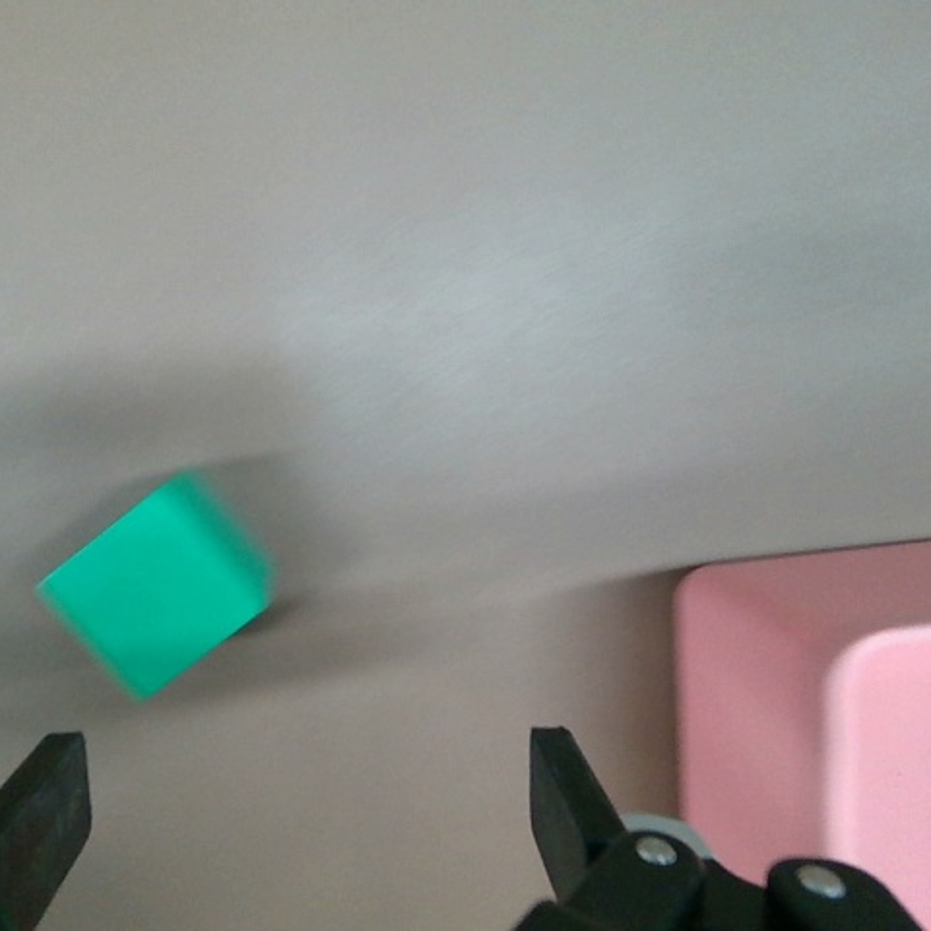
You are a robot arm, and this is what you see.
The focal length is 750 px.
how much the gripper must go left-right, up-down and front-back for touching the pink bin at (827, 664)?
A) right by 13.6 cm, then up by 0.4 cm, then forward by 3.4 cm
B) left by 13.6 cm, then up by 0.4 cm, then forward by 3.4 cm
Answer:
A) right by 13.6 cm, then up by 0.4 cm, then forward by 3.4 cm
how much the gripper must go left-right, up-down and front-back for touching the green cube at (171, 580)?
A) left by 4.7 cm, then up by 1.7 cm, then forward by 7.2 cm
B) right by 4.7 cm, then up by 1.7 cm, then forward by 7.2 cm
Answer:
A) left by 4.7 cm, then up by 1.7 cm, then forward by 7.2 cm
